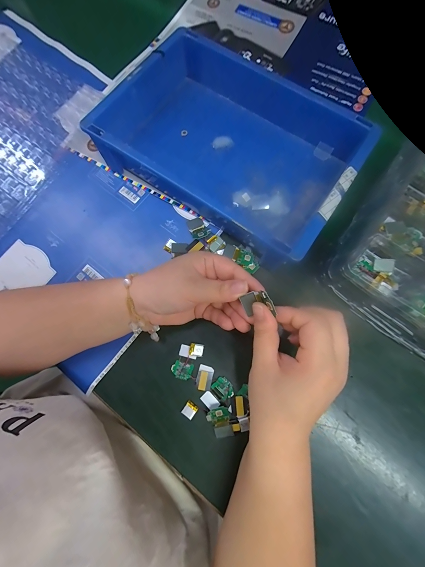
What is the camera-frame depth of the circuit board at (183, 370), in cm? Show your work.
Edges: (170, 367), (192, 372)
Actual size across the view: about 2.7 cm
Size in pixels = sqrt((192 - 170)^2 + (372 - 367)^2) = 23 px
Focal length: about 240 px
Distance from the camera = focal length * actual size / size in pixels = 240 * 2.7 / 23 = 28.2 cm
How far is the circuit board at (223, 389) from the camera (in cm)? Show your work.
Edges: (217, 378), (231, 397)
Actual size across the view: about 2.8 cm
Size in pixels = sqrt((231 - 217)^2 + (397 - 378)^2) = 24 px
Distance from the camera = focal length * actual size / size in pixels = 240 * 2.8 / 24 = 28.0 cm
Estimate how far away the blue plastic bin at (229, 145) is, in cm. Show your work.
Edges: (123, 81), (338, 202)
Actual size across the view: about 32.7 cm
Size in pixels = sqrt((338 - 123)^2 + (202 - 81)^2) = 247 px
Distance from the camera = focal length * actual size / size in pixels = 240 * 32.7 / 247 = 31.8 cm
